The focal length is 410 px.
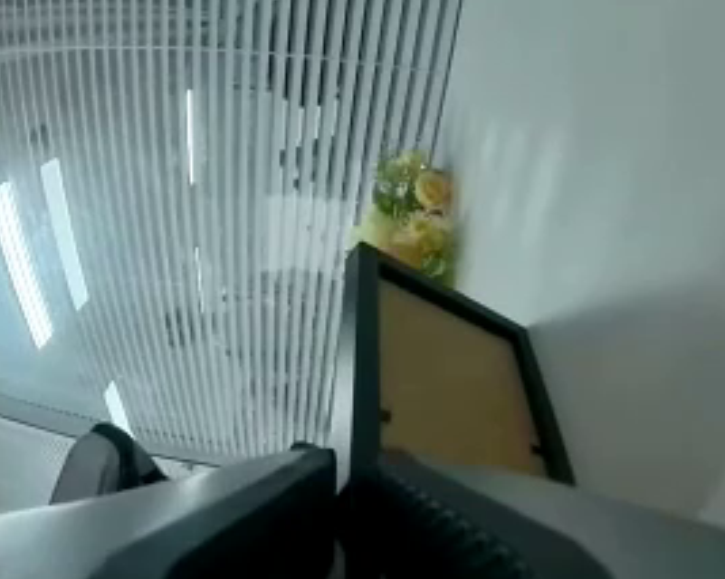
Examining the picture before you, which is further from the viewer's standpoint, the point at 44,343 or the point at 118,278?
the point at 44,343

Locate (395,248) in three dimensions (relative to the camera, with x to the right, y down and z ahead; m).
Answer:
(0.035, -0.044, 0.441)

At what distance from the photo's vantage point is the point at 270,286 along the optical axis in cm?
73.7

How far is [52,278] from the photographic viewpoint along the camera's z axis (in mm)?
725

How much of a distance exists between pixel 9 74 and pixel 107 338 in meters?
0.562

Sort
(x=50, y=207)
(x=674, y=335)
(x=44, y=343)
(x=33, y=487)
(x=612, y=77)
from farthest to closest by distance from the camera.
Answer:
1. (x=33, y=487)
2. (x=44, y=343)
3. (x=50, y=207)
4. (x=612, y=77)
5. (x=674, y=335)

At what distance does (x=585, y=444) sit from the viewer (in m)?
0.178

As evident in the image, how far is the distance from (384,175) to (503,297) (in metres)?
0.253

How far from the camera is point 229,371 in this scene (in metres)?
0.862

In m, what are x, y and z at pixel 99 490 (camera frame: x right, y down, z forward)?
(-0.129, 0.103, 0.175)

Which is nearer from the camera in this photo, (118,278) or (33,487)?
(118,278)

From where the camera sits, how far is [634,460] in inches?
5.67

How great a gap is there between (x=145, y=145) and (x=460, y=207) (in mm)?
501

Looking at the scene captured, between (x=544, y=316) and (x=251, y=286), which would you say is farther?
(x=251, y=286)

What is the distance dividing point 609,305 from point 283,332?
68.8 centimetres

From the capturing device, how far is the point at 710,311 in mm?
115

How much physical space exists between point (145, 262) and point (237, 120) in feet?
1.079

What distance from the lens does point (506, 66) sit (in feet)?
1.011

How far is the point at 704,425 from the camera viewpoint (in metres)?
0.113

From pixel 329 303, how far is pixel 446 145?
1.222 ft

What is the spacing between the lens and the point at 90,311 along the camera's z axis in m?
0.773

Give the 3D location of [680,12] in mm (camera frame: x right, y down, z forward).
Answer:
(129, -107, 117)

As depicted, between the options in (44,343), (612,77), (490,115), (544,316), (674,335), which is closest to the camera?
(674,335)
